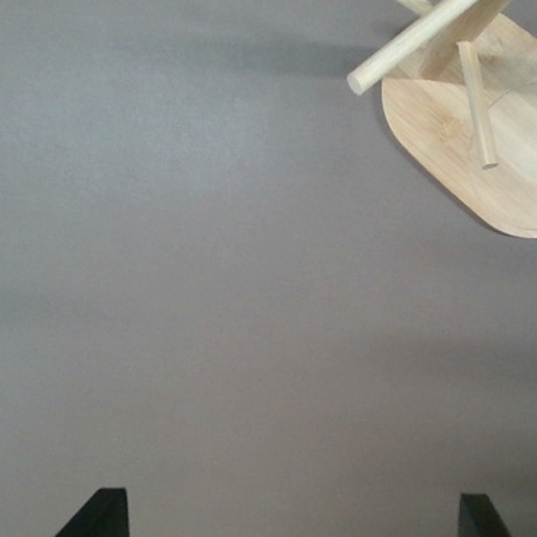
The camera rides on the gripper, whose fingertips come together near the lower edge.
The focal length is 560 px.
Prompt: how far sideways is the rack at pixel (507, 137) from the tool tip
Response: 6.3 inches to the right, roughly.

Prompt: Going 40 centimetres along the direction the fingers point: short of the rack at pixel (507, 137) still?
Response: no

